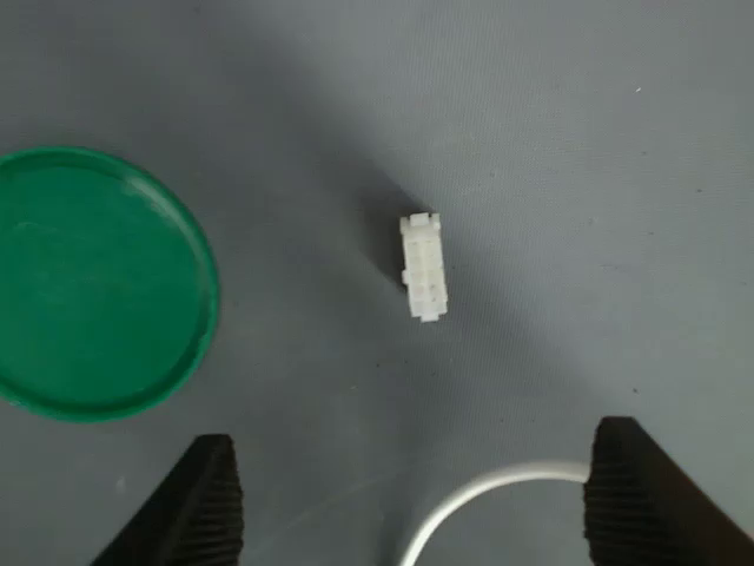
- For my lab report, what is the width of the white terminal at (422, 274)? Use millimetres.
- Around 10 mm
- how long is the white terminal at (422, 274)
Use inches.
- Around 1.2 in
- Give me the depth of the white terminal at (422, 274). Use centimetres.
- Around 19.8 cm
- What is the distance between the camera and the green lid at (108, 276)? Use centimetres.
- Around 21.1 cm
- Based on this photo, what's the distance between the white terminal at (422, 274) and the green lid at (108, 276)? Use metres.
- Around 0.092 m
